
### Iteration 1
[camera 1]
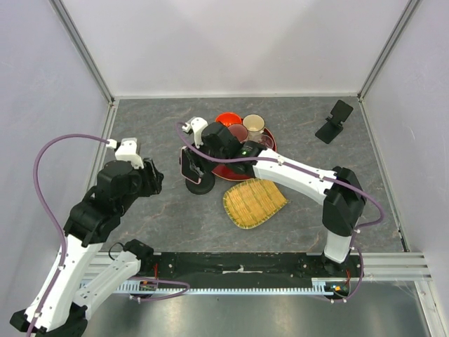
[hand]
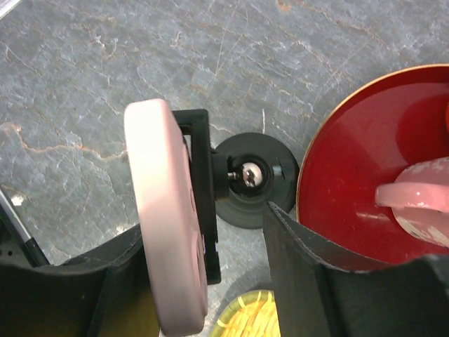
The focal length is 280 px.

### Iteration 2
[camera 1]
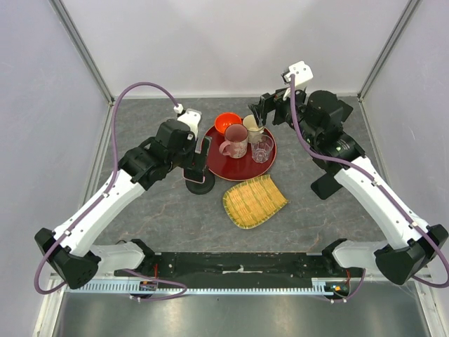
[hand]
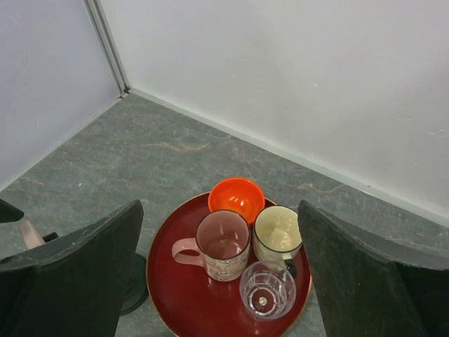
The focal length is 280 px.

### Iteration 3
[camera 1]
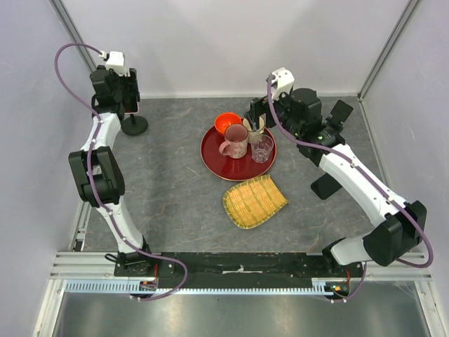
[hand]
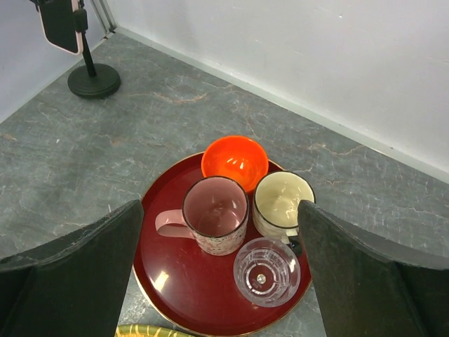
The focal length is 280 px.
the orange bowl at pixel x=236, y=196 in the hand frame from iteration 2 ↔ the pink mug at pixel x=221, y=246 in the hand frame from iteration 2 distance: 0.105 m.
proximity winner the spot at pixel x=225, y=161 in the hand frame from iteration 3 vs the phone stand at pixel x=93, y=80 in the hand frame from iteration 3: The spot at pixel x=225, y=161 in the hand frame from iteration 3.
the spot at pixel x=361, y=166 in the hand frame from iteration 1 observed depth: 0.310 m.
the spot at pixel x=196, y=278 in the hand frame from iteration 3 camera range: 0.426 m.
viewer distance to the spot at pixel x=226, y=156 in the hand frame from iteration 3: 0.487 m.
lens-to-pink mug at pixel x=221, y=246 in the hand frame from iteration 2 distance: 0.529 m.
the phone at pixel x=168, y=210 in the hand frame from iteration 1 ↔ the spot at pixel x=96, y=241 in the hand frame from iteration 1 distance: 0.315 m.
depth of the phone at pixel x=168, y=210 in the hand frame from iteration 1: 0.076 m.
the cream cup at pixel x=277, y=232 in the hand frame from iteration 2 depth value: 0.538 m.
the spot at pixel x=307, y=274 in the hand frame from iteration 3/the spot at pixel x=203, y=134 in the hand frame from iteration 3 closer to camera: The spot at pixel x=307, y=274 in the hand frame from iteration 3.
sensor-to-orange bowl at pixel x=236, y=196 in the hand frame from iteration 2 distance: 0.573 m.
